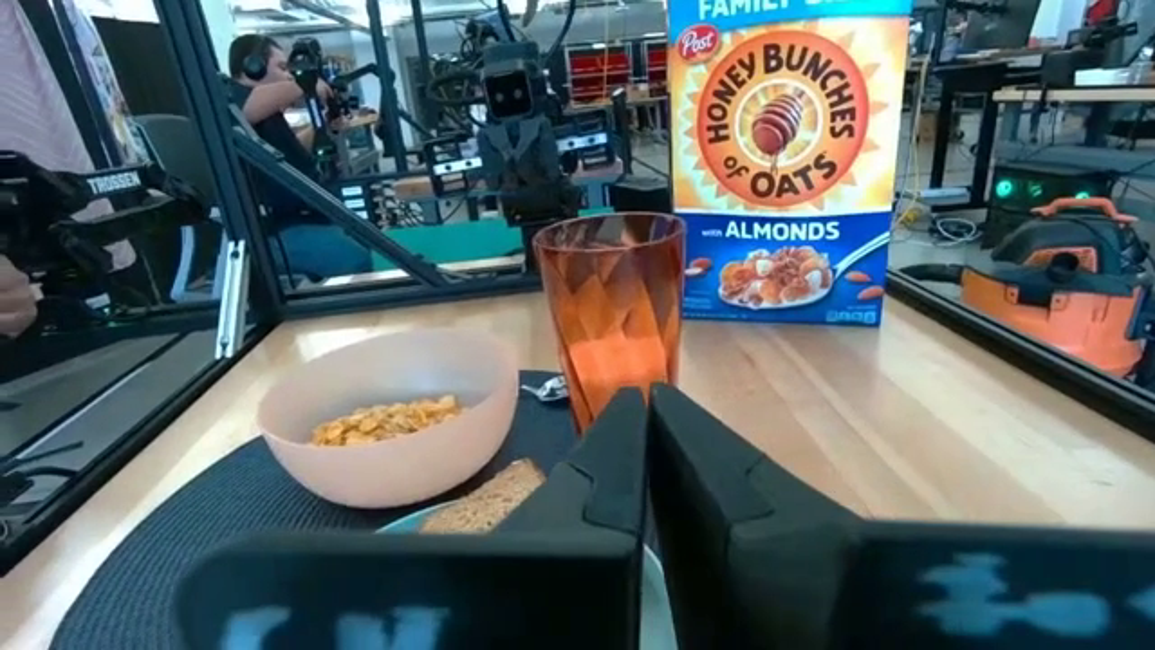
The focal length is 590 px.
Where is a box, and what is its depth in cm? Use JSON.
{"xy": [787, 65], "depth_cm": 48.2}
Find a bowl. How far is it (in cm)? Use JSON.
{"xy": [415, 363], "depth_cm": 48.2}
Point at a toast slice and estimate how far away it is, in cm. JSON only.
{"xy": [475, 513], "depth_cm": 31.6}
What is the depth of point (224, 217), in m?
0.705
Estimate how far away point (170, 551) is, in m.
0.349
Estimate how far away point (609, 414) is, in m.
0.092
